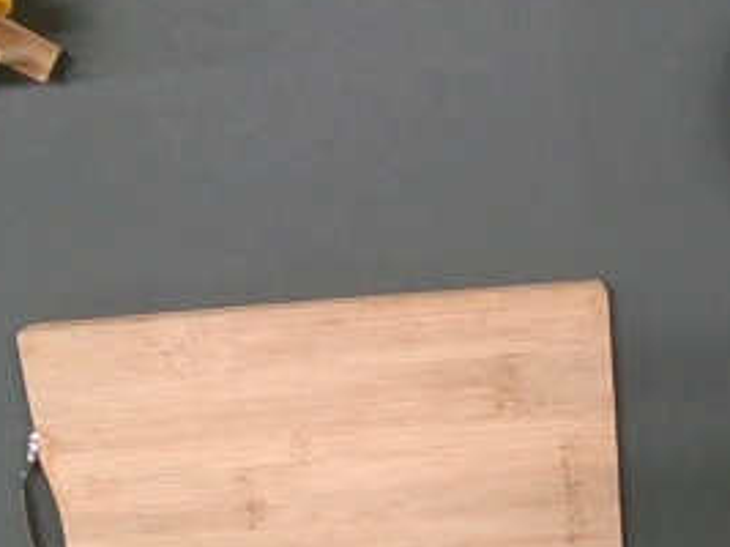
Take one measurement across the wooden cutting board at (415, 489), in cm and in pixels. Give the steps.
Real size ≈ 32.4 cm
Opposite edges: (62, 515), (615, 475)
Apparent size = √((615 − 62)² + (515 − 475)²) = 554 px
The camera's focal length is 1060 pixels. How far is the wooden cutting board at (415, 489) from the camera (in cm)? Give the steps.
Depth = focal length × real size / apparent size = 1060 × 32.4 / 554 = 62.0 cm
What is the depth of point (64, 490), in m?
0.616
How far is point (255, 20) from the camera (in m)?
0.563
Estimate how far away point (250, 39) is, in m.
0.565
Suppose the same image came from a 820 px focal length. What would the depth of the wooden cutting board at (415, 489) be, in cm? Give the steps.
Depth = focal length × real size / apparent size = 820 × 32.4 / 554 = 48.0 cm
